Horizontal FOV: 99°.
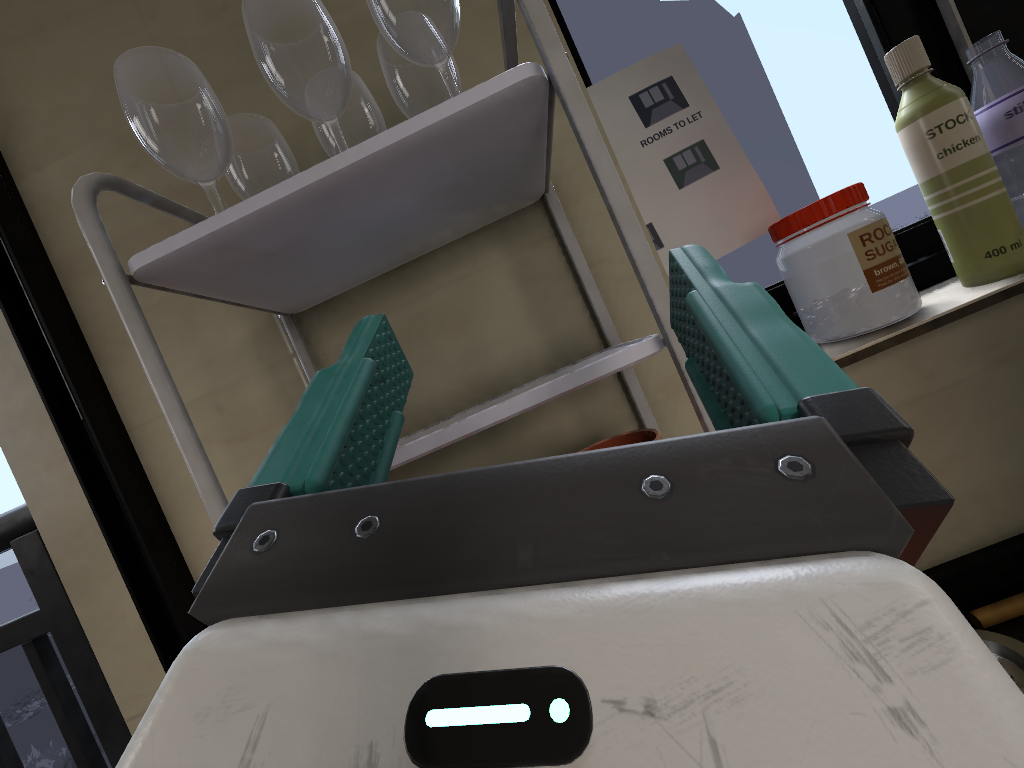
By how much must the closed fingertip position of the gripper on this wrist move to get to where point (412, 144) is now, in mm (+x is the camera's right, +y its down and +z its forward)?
(-65, -120, 108)

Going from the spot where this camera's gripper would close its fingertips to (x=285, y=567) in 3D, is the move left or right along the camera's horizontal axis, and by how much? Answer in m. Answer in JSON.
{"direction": "left", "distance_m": 0.039}

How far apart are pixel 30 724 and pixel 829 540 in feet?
69.885

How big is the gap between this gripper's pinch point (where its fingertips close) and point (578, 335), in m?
0.309

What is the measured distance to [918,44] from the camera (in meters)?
0.447

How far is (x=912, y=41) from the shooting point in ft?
1.468

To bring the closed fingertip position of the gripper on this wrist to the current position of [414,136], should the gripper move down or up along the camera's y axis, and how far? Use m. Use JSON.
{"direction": "up", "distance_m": 0.122}

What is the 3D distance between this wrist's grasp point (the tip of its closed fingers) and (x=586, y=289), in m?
0.295

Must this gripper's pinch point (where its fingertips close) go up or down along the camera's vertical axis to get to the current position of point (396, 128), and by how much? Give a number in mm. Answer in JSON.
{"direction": "up", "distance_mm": 126}

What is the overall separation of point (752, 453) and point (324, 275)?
0.400m

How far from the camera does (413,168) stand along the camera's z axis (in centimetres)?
28.5

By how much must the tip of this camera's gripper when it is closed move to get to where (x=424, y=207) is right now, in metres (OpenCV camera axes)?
(-0.075, -0.117, 0.193)

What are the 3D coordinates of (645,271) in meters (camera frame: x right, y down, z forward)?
(0.075, -0.064, 0.246)

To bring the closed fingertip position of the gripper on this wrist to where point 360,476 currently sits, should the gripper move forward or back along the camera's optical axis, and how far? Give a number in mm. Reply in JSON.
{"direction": "back", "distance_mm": 37}

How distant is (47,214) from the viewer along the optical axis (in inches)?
18.99

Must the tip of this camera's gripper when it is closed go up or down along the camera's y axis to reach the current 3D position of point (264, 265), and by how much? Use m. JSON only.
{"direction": "up", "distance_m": 0.066}

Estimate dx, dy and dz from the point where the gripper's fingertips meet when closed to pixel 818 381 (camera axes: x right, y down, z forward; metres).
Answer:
(0.050, 0.022, -0.072)

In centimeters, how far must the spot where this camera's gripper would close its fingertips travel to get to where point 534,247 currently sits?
32.4

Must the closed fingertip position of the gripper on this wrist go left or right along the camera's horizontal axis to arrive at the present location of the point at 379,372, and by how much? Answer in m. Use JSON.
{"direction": "left", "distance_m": 0.048}

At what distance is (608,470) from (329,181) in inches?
10.54
